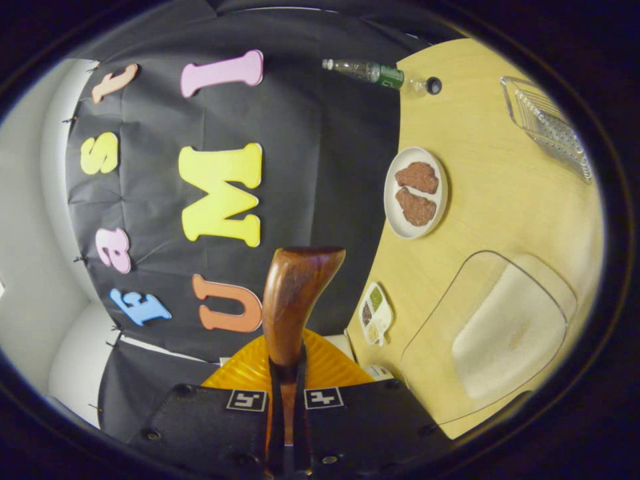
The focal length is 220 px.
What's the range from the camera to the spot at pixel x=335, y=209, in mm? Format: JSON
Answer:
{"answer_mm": 653}
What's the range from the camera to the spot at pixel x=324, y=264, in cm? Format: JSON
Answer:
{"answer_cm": 8.3}
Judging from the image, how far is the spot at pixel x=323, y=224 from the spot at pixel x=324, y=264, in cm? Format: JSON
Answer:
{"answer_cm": 58.6}
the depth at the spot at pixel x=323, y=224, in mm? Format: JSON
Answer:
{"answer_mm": 666}
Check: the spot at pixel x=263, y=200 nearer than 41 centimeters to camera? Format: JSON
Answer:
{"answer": false}
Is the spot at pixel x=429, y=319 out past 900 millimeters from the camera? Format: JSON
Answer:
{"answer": false}
